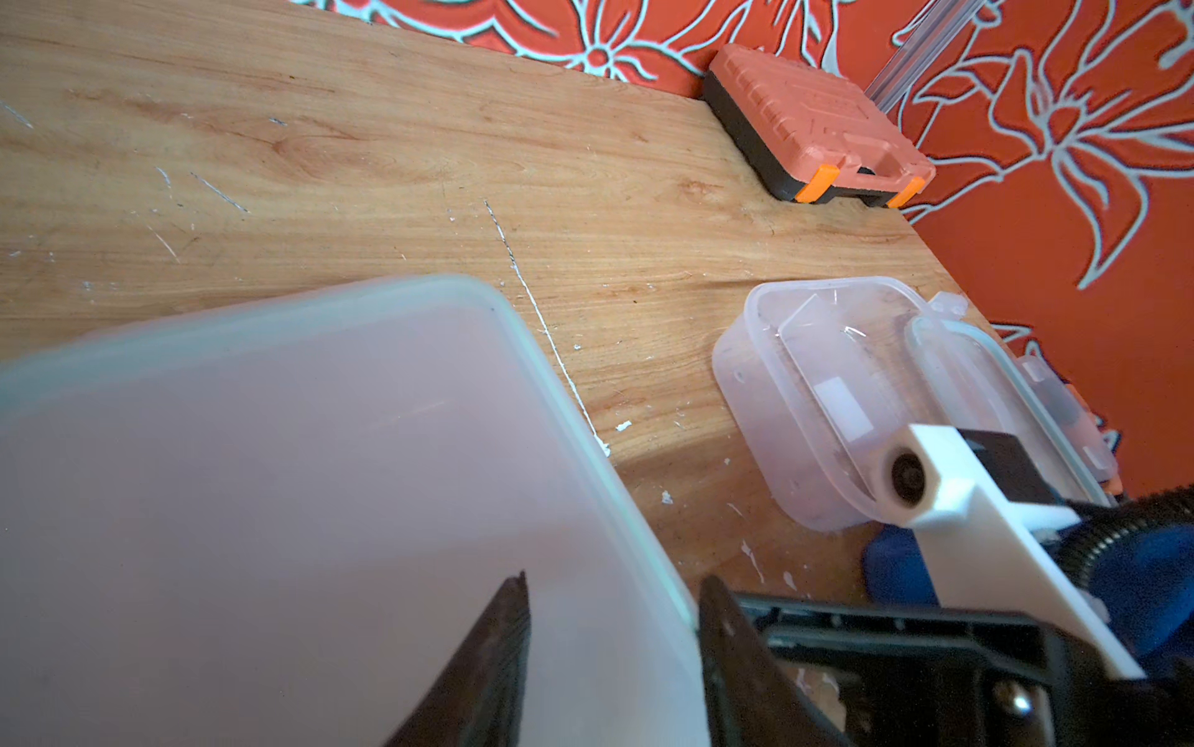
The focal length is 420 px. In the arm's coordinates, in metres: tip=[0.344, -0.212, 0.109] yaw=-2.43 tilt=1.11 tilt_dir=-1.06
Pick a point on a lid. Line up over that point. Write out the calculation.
Lid: at (308, 556)
Going straight down, the gripper lands at: (516, 628)
Error right in the picture ≈ -0.080 m
Error up in the picture ≈ 0.019 m
Picture right, in the arm's axes = (cos(yaw), sin(yaw)) = (cos(-2.43), sin(-2.43)) = (-0.757, -0.653)
Picture up, in the arm's axes = (-sin(yaw), cos(yaw)) = (0.653, -0.757)
Move = error right × picture right + error up × picture up = -0.080 × (-0.757, -0.653) + 0.019 × (0.653, -0.757) = (0.073, 0.038) m
New position = tip + move = (0.344, -0.212) + (0.073, 0.038) = (0.417, -0.174) m
Length of the move = √(0.073² + 0.038²) = 0.082 m
Lined up before moving (within 0.02 m)? 0.082 ≥ 0.02, so no
